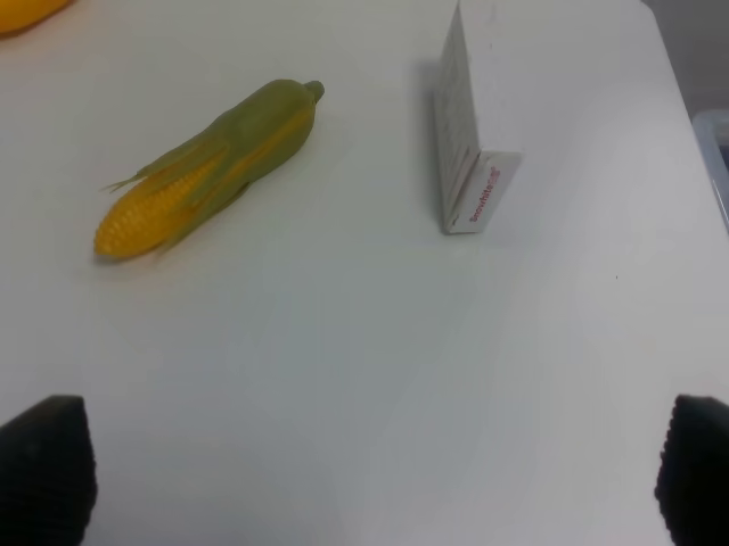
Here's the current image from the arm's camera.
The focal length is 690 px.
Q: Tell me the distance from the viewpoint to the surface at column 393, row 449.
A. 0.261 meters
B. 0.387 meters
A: B.
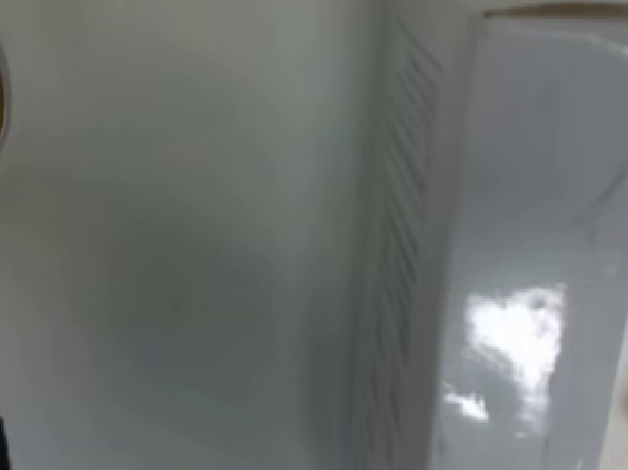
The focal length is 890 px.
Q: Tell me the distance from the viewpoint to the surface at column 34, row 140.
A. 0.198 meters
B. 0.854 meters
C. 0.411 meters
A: A.
